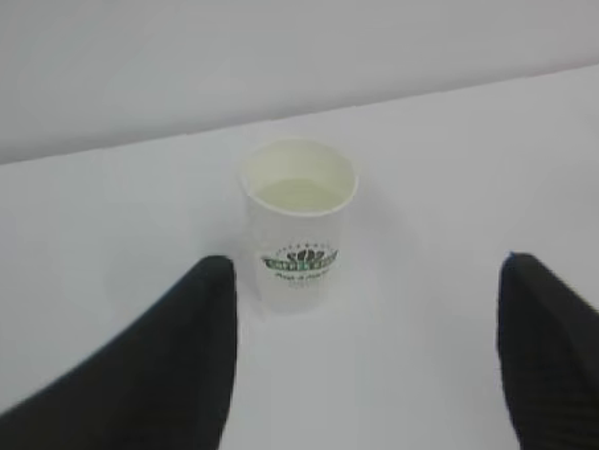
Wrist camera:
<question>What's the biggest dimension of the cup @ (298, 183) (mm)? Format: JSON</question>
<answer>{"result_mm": 128}</answer>
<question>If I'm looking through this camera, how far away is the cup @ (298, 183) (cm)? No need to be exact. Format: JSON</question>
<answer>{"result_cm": 48}</answer>
